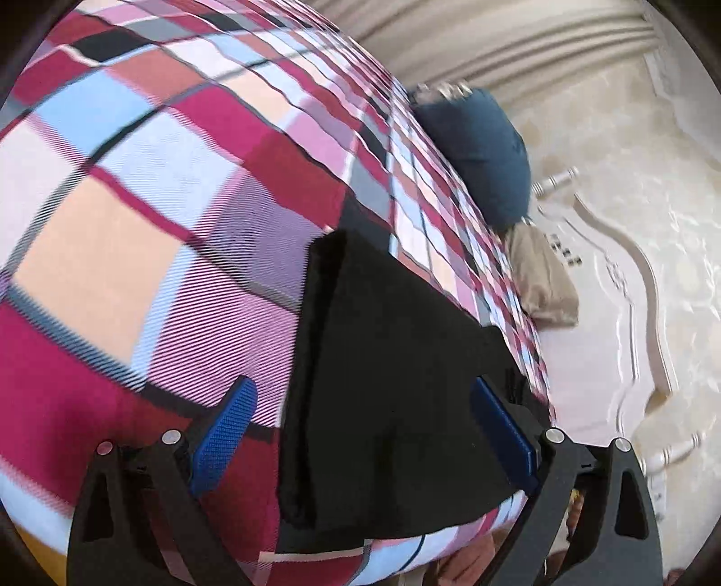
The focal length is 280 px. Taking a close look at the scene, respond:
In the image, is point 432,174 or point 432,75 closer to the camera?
point 432,174

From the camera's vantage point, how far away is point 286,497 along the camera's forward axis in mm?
93

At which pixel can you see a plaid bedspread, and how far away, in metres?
(148, 216), 0.085 metres

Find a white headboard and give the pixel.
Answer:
[631,288]

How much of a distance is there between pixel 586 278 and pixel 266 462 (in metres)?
1.29

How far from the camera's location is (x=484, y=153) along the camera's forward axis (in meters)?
0.70

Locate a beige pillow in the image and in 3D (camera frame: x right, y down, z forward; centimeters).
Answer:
[540, 279], at (61.8, -7.6, 81.0)

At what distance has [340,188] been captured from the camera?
0.20 metres

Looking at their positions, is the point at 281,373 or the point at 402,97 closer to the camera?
the point at 281,373

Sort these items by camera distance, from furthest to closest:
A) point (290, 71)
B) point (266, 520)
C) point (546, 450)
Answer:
1. point (290, 71)
2. point (266, 520)
3. point (546, 450)

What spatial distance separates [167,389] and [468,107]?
0.87 m

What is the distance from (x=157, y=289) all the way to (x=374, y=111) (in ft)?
1.50

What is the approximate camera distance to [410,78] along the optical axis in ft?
3.60

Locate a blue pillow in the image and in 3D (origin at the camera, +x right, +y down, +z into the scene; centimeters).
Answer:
(482, 153), at (36.8, -45.3, 70.1)

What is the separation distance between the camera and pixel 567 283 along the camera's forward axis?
0.85m

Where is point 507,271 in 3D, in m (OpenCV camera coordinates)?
(0.473, -0.100, 0.812)

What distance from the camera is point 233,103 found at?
0.14 m

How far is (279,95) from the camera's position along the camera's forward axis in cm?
18.8

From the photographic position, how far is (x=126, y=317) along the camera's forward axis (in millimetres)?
70

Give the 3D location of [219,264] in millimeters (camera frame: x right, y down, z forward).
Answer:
(-62, -16, 107)

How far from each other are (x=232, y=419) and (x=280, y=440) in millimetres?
31
